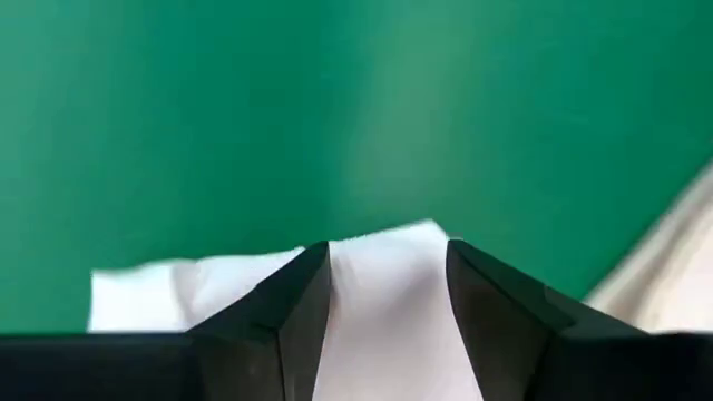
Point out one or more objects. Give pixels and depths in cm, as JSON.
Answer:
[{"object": "small white cloth", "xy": [383, 301], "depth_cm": 14.6}]

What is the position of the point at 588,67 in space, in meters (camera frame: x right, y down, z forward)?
(0.101, -0.057, 0.155)

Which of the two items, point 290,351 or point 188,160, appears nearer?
point 290,351

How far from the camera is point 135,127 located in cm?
12.8

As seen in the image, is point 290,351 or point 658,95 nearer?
point 290,351

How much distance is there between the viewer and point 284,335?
0.060 metres

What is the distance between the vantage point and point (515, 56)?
0.150 m

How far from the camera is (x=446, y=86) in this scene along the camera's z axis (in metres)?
0.145

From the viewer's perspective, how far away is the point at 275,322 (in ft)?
0.197

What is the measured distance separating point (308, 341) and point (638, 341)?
0.056 m

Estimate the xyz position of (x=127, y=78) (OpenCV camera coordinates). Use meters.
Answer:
(-0.081, -0.043, 0.127)

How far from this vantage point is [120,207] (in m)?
0.127

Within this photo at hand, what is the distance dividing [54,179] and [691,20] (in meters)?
0.269

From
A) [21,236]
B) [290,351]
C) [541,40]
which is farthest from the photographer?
[541,40]

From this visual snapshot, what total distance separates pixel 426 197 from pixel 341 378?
3.23 inches

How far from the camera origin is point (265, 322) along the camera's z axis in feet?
0.197

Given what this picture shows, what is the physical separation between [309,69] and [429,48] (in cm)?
4.9

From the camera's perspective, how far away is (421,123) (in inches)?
5.65
